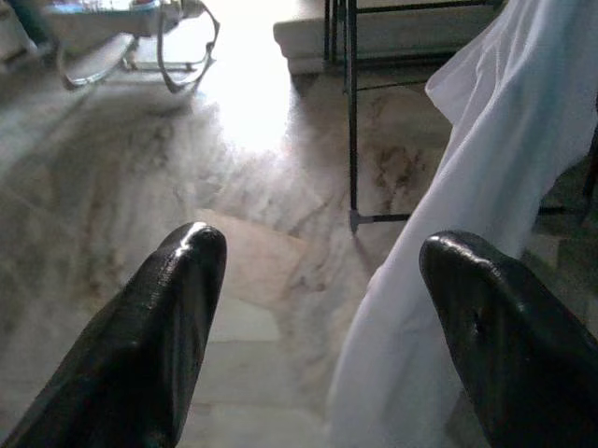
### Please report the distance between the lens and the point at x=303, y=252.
0.910 m or so.

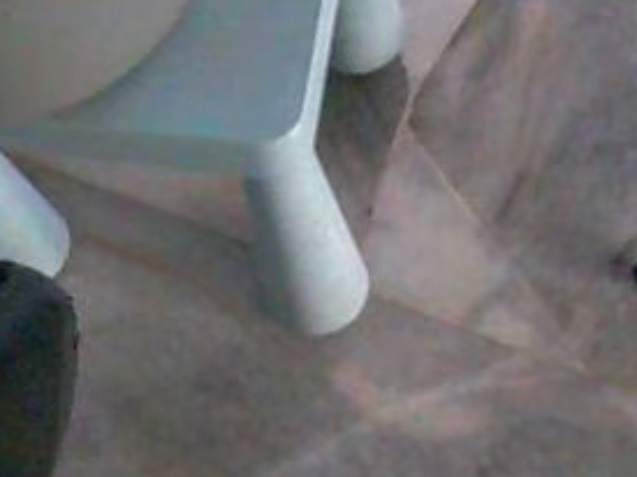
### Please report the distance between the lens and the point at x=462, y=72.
0.859 m or so.

